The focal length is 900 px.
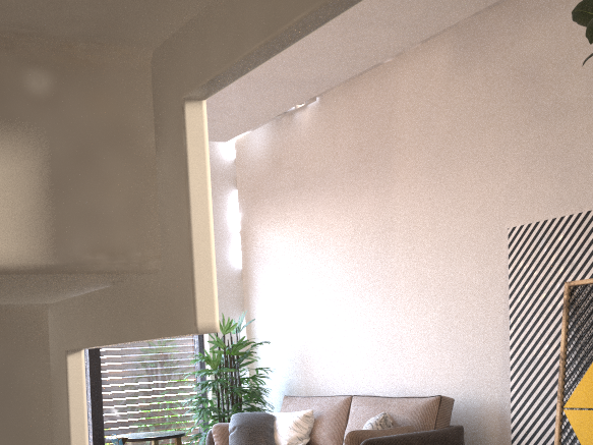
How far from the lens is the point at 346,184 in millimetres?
7794

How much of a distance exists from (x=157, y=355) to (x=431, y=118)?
3722mm

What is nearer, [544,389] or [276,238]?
[544,389]

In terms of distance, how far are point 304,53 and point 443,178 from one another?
1373mm

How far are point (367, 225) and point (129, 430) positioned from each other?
10.3 ft

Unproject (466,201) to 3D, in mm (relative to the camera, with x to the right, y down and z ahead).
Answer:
(1213, -148, 6551)

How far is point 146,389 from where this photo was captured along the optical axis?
8703mm

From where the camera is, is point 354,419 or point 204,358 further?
point 204,358

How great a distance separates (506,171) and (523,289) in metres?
0.82

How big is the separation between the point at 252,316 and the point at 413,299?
2.52m

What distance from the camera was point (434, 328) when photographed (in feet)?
22.3

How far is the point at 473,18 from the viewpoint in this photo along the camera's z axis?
6.56 meters

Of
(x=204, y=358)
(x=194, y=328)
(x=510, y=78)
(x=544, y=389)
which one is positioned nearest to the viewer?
(x=194, y=328)

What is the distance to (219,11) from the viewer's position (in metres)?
0.61

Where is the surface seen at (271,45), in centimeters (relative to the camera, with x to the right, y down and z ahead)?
(-2, -11, 56)

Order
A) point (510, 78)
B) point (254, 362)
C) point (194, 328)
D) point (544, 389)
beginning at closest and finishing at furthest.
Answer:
point (194, 328) → point (544, 389) → point (510, 78) → point (254, 362)

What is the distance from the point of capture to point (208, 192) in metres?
0.65

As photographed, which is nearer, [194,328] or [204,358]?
[194,328]

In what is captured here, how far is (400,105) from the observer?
721 centimetres

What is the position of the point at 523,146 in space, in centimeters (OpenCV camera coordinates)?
(150, -50, 611)

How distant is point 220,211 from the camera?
9.28m

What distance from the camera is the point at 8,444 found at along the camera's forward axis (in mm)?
876

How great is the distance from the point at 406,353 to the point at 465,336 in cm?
68
